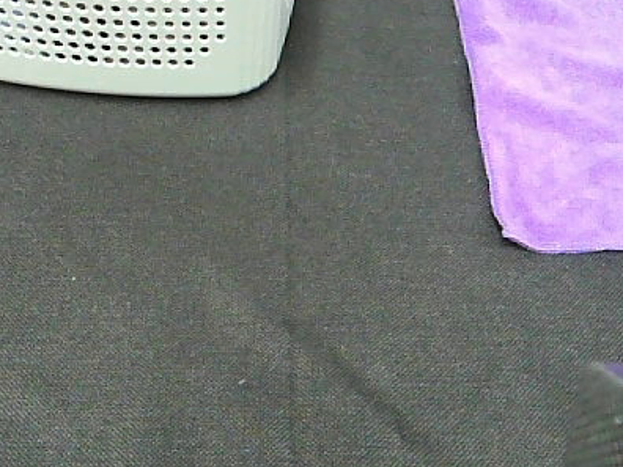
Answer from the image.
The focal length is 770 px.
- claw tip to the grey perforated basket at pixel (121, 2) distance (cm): 37.7
